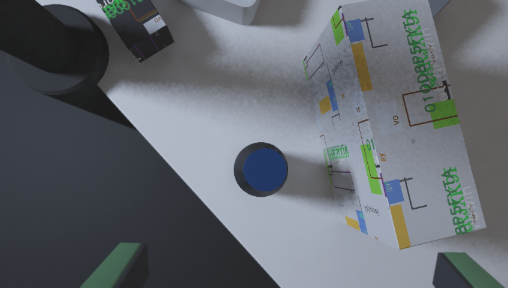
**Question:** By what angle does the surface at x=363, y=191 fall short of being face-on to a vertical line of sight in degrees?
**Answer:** Approximately 90 deg.

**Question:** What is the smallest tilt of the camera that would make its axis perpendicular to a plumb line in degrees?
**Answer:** Approximately 85 deg.

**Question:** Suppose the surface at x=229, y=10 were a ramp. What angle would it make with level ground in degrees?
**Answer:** Approximately 90 deg.

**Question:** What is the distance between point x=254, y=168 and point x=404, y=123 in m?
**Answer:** Approximately 0.11 m.

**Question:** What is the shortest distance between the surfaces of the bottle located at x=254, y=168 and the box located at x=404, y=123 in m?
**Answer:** Approximately 0.05 m.

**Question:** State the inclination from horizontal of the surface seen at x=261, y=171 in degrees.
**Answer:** Approximately 0 deg.

